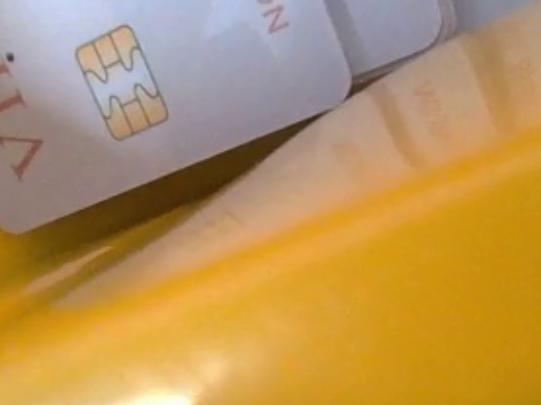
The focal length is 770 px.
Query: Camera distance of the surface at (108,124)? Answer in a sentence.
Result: Seen from the camera, the surface at (108,124) lies at a depth of 3.8 inches.
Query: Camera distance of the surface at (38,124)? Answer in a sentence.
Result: Seen from the camera, the surface at (38,124) lies at a depth of 3.9 inches.
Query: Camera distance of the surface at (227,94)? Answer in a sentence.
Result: Seen from the camera, the surface at (227,94) lies at a depth of 3.6 inches.
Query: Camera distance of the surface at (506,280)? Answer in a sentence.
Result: Seen from the camera, the surface at (506,280) lies at a depth of 1.2 inches.
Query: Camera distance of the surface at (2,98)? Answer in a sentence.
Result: Seen from the camera, the surface at (2,98) lies at a depth of 4.0 inches.
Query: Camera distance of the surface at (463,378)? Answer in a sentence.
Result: Seen from the camera, the surface at (463,378) lies at a depth of 1.2 inches.
